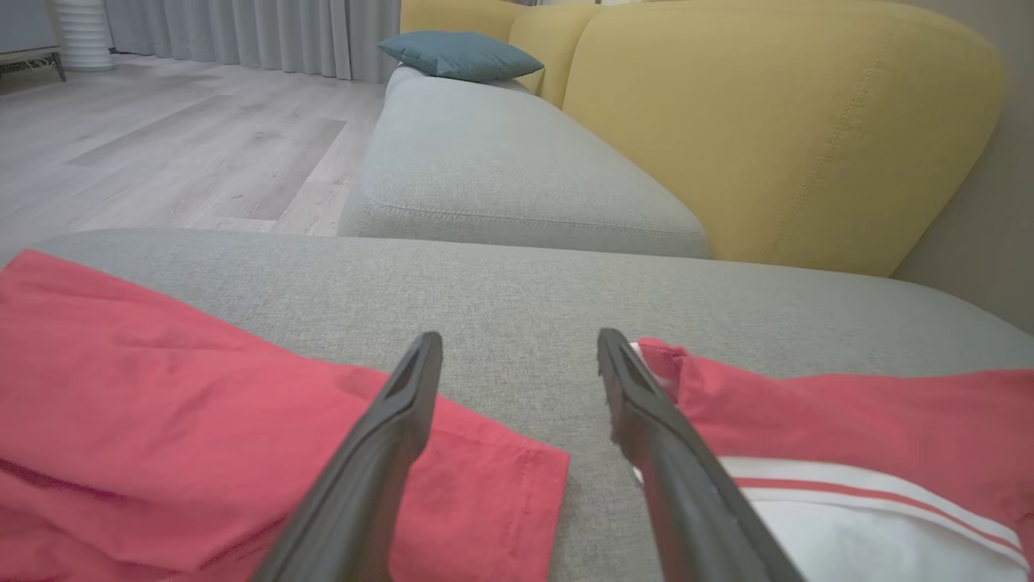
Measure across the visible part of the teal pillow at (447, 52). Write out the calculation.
Actual span ≈ 65.1 cm
Endpoints: (380, 43), (543, 66)
Apparent span = sqrt((543 - 380)^2 + (66 - 43)^2) = 165 px
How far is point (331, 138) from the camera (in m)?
1.75
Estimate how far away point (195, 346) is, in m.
0.16
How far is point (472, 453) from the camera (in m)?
0.16
